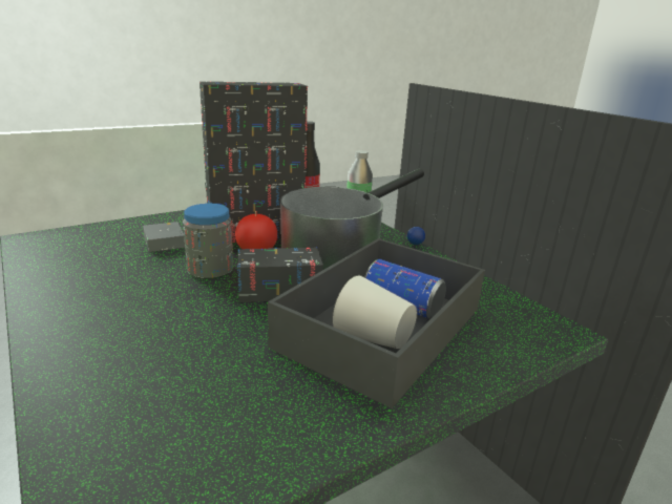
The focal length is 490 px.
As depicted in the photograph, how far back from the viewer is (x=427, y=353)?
2.140ft

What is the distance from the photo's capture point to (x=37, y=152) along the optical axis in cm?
117.6

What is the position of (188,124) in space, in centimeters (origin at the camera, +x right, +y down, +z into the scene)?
(-41.0, -35.5, 135.0)

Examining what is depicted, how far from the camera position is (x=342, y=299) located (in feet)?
2.21

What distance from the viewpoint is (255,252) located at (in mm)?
829

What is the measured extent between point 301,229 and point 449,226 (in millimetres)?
671

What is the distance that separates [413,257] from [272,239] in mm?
282

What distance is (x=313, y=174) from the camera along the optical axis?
110.2 centimetres

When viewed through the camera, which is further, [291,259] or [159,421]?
[291,259]

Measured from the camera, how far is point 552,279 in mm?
1167

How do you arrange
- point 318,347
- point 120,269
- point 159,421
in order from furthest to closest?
point 120,269 > point 318,347 > point 159,421

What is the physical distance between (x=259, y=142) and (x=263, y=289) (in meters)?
0.32

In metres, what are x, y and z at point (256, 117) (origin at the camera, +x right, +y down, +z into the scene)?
(-0.153, -0.261, 0.938)

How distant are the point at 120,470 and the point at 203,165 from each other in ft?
3.46

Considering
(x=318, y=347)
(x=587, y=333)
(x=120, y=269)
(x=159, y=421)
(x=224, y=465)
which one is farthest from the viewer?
(x=120, y=269)

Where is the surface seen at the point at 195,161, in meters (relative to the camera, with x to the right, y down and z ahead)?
(-0.404, -0.262, 1.399)

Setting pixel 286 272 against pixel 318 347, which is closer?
pixel 318 347

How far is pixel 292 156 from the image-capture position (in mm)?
996

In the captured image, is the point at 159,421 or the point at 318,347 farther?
the point at 318,347

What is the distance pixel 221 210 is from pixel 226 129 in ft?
0.58

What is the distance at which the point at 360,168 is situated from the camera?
1.12 m

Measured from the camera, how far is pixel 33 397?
0.58 metres

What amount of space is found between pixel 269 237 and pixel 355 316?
1.125 feet
